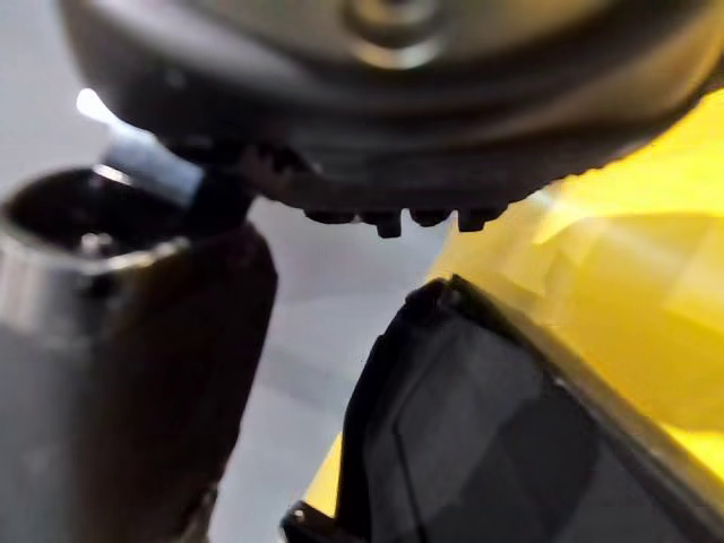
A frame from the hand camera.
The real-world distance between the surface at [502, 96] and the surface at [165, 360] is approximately 58mm.
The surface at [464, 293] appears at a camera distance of 130mm.
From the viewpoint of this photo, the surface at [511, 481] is 86mm away.
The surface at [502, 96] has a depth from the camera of 46mm.
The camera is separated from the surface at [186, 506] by 66mm.
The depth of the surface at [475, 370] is 106mm.
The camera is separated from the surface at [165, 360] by 46mm.
